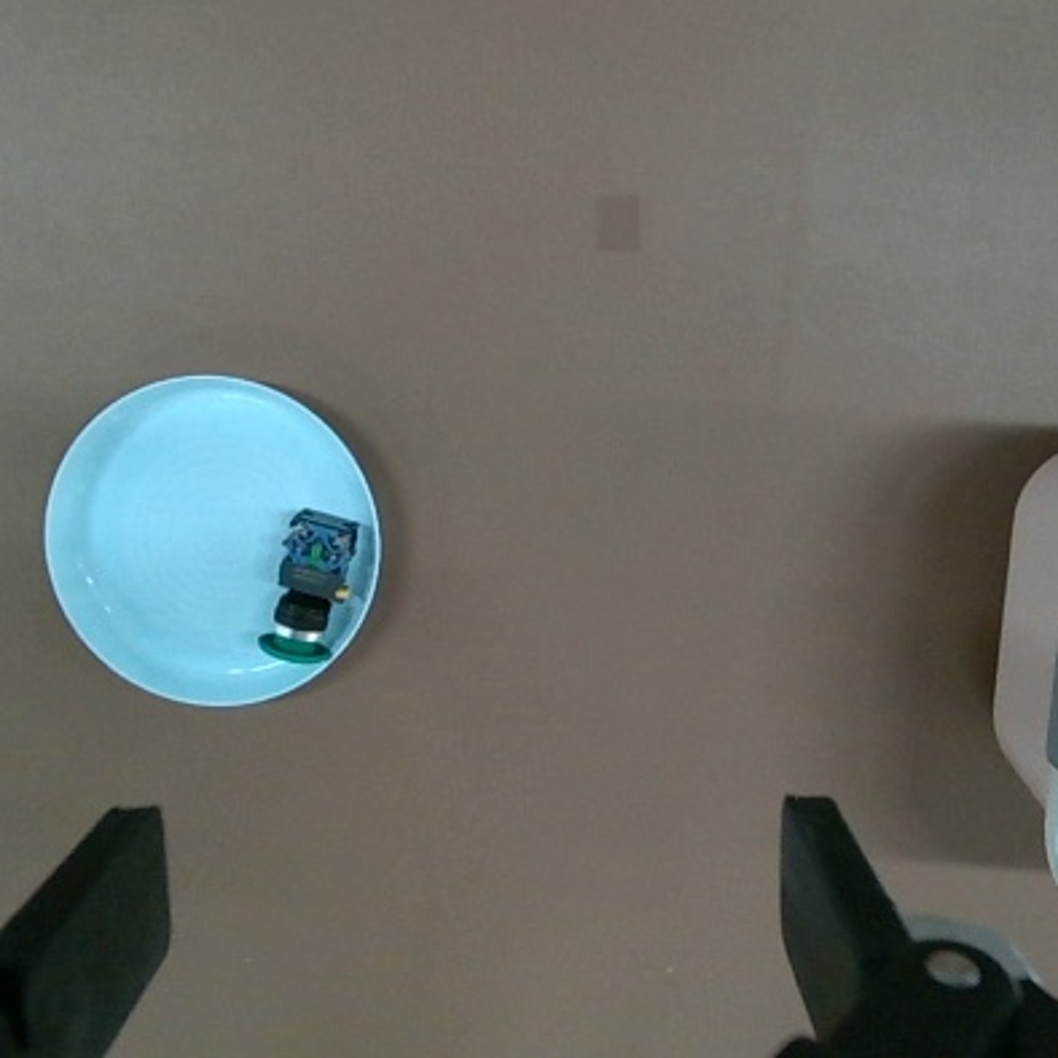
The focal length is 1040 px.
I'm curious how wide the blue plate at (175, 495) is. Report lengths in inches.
7.2 in

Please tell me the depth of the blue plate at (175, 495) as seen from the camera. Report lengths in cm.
58.0 cm

